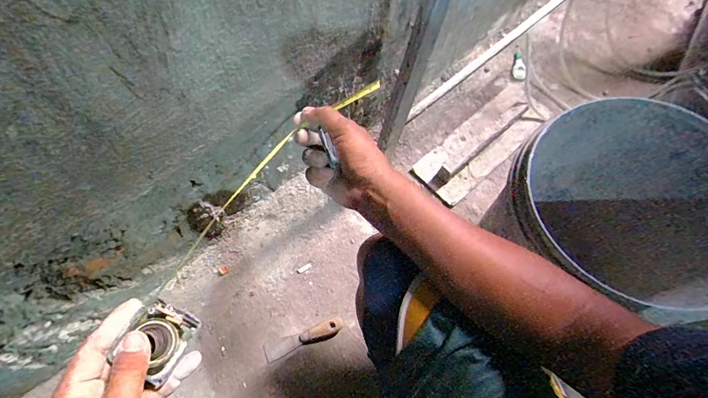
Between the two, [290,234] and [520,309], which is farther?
[290,234]

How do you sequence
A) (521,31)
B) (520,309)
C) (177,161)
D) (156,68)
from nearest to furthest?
(520,309)
(156,68)
(177,161)
(521,31)

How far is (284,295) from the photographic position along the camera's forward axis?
2.585ft

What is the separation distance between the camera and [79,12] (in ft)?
1.043

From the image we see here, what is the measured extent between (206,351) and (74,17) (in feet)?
2.099

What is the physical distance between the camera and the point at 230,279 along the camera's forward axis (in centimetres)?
80.1

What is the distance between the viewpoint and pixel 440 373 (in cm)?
41.4

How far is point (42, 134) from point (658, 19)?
1.788 meters

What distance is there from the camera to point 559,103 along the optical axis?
1102 mm

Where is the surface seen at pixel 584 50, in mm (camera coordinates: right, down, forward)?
(714, -461, 1201)

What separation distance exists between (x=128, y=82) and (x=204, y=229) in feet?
1.402

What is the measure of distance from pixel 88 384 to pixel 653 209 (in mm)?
881

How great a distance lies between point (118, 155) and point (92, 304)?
1.202ft

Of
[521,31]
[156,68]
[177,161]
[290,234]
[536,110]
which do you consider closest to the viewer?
[156,68]

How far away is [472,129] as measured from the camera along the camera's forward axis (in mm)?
1004

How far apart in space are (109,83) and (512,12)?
45.89 inches

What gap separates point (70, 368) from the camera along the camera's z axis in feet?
0.900

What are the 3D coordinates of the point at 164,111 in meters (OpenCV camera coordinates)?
(-0.239, -0.110, 0.456)

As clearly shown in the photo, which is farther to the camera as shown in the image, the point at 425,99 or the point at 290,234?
the point at 425,99

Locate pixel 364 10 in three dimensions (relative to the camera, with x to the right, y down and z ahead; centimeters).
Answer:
(1.6, -31.1, 62.4)

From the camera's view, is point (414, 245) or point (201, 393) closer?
point (414, 245)

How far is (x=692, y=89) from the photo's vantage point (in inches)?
46.58

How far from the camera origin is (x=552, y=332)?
0.359 metres
